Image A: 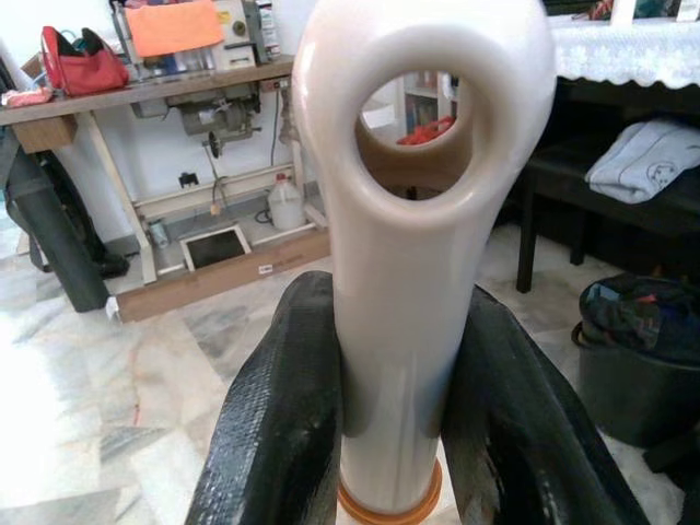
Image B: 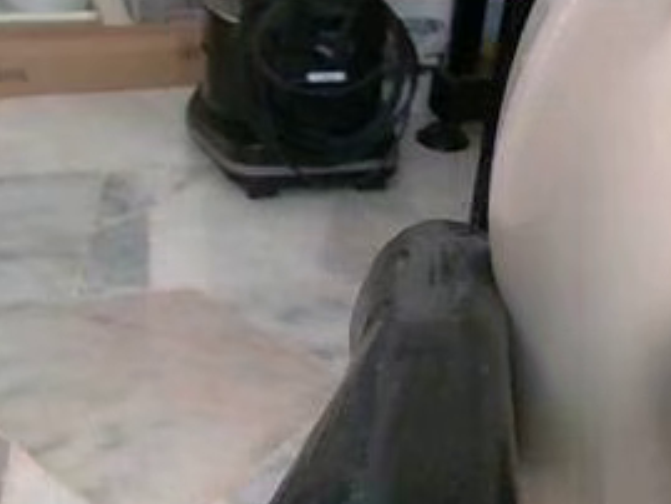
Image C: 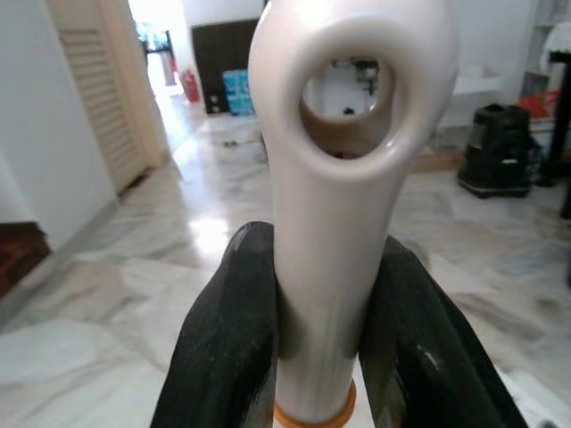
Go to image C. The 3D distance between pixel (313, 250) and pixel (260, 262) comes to 1.3 centimeters.
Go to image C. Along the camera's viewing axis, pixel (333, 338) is 7.6 centimeters out.
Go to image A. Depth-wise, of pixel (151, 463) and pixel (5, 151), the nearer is pixel (151, 463).
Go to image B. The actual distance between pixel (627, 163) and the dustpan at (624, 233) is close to 0.6 centimeters.
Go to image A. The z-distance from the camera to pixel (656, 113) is 102.4 centimeters.
